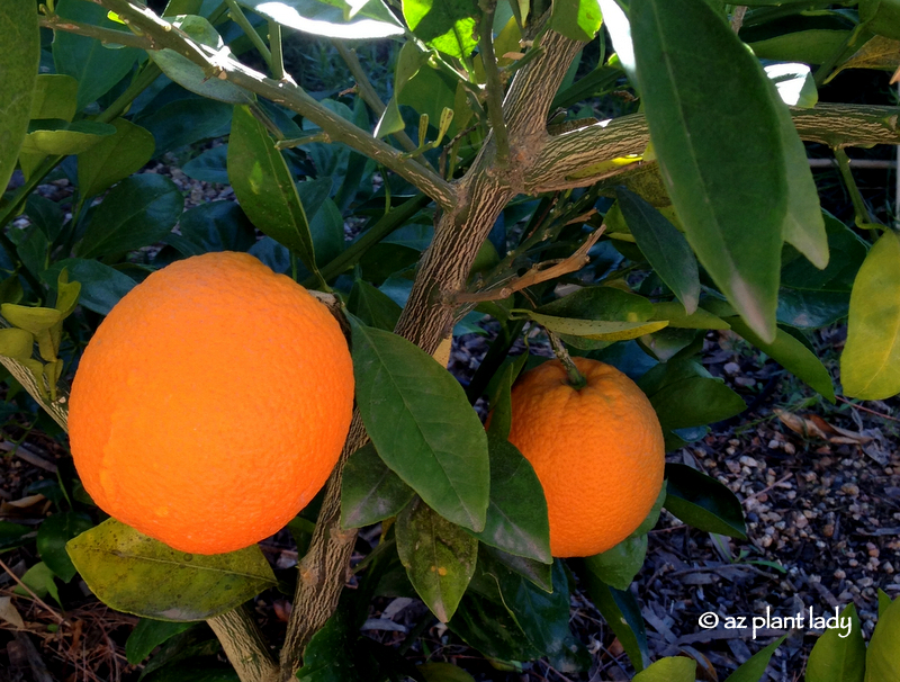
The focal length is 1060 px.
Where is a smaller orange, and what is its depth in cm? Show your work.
Location: (588, 452)
Opposite edges: (557, 360), (613, 545)
Apparent span = √((613 − 557)² + (545 − 360)²) = 193 px
Actual span ≈ 7.6 cm
Depth = focal length × actual span / apparent span = 1060 × 7.6 / 193 = 41.7 cm
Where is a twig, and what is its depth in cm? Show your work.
Location: (537, 274)
Opposite edges: (453, 302), (605, 229)
Apparent span = √((605 − 453)² + (302 − 229)²) = 169 px
Actual span ≈ 5.6 cm
Depth = focal length × actual span / apparent span = 1060 × 5.6 / 169 = 35.1 cm
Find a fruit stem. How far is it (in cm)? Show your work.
Location: (566, 361)
Opposite edges: (546, 328), (582, 387)
Apparent span = √((582 − 546)² + (387 − 328)²) = 69 px
Actual span ≈ 2.8 cm
Depth = focal length × actual span / apparent span = 1060 × 2.8 / 69 = 43.0 cm
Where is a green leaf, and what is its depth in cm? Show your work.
Location: (422, 424)
Opposite edges: (354, 319), (483, 528)
Apparent span = √((483 − 354)² + (528 − 319)²) = 246 px
Actual span ≈ 7.9 cm
Depth = focal length × actual span / apparent span = 1060 × 7.9 / 246 = 34.0 cm
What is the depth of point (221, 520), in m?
0.328
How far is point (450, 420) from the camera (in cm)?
34.3
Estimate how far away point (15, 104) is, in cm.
24.6
